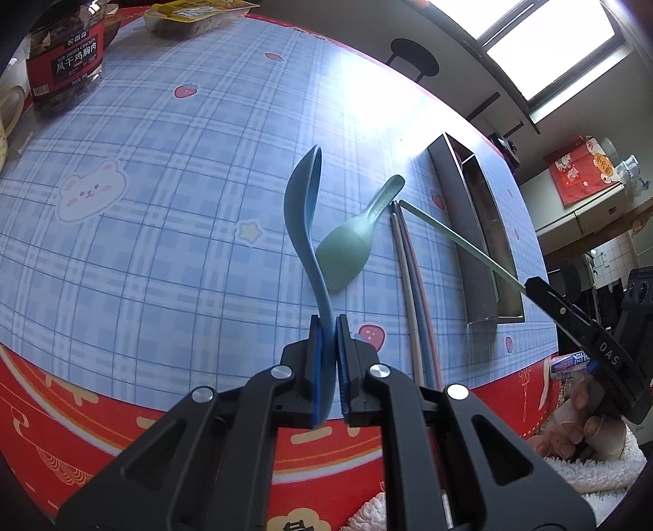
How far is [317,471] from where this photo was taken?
12.8cm

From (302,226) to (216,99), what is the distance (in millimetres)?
194

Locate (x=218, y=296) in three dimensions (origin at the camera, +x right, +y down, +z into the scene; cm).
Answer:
(-6.7, 2.1, 14.5)

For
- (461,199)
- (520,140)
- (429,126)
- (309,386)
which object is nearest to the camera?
(309,386)

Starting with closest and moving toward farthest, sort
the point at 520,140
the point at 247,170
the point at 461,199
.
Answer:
the point at 247,170
the point at 461,199
the point at 520,140

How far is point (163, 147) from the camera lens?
156 millimetres

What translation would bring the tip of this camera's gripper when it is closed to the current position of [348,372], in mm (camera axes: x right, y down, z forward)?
(8, 2, -52)

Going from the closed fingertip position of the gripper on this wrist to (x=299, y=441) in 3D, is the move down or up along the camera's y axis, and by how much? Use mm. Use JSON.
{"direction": "down", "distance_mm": 82}

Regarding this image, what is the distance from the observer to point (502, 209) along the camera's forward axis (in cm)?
42.3

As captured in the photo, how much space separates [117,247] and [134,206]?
1.25 inches

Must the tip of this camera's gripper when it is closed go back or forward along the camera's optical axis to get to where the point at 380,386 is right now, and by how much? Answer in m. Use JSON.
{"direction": "back", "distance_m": 0.059}

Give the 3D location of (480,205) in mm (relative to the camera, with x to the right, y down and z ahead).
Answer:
(240, -88, 330)

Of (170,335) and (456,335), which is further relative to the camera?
(456,335)

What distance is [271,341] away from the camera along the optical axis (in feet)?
0.493

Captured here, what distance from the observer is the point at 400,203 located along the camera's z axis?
231mm

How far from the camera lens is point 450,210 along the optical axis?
0.964 ft

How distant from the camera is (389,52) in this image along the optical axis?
0.890 metres

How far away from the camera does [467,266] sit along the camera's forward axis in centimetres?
25.9

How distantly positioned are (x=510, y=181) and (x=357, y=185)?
618mm

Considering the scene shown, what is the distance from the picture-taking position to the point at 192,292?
138 mm

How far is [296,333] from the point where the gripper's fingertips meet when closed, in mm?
37

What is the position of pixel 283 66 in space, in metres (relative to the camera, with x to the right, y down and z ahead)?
(-0.058, -0.266, 0.263)

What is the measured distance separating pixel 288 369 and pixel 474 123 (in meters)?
1.780

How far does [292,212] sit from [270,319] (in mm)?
74

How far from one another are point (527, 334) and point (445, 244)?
0.264 meters

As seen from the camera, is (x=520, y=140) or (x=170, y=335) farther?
(x=520, y=140)

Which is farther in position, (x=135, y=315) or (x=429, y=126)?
(x=429, y=126)
